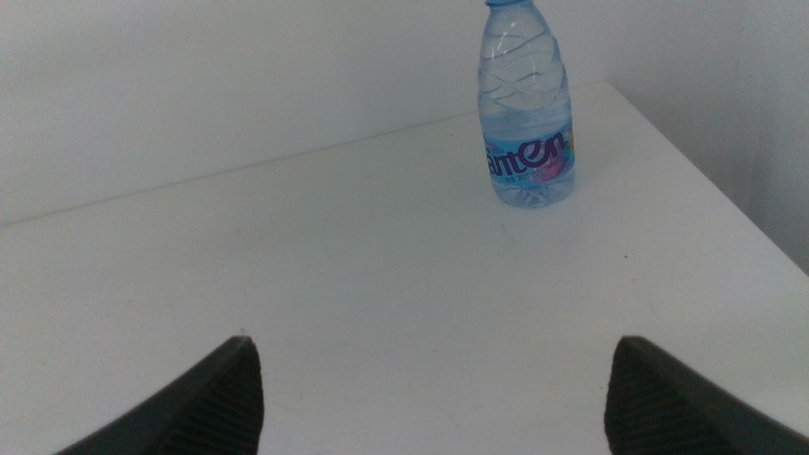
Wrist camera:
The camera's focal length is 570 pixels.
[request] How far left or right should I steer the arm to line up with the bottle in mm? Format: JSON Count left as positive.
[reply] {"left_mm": -75}
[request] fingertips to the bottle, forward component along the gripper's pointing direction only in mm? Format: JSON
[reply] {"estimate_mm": 301}
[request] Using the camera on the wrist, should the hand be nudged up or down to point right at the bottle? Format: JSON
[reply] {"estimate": "up"}
